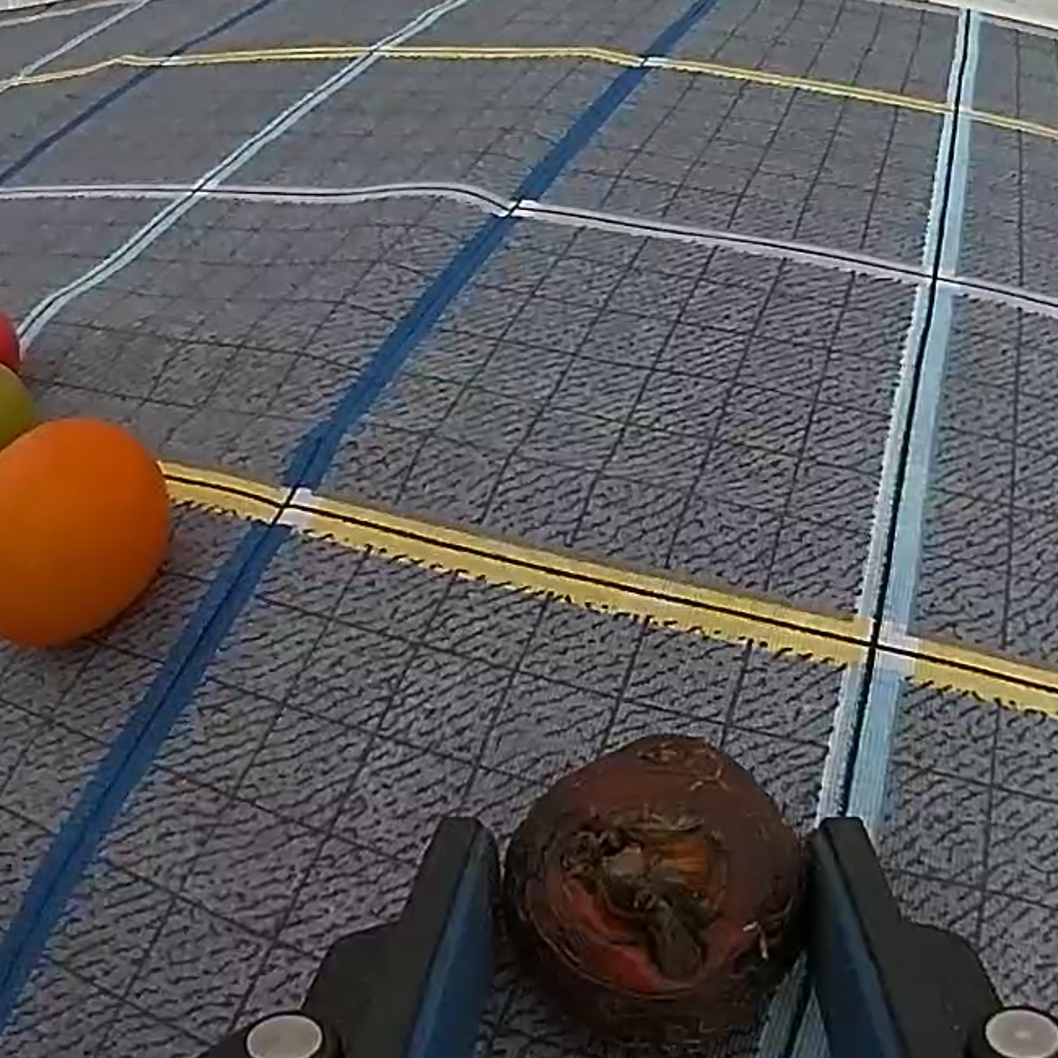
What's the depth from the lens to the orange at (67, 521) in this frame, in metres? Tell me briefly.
The camera depth at the orange at (67, 521) is 0.137 m.
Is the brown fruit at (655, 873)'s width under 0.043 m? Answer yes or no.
yes
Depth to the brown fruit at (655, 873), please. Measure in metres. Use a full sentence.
The distance between the lens and the brown fruit at (655, 873) is 0.105 m.
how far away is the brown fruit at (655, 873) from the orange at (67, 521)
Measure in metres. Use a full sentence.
The direct distance between the orange at (67, 521) and the brown fruit at (655, 873) works out to 0.104 m.
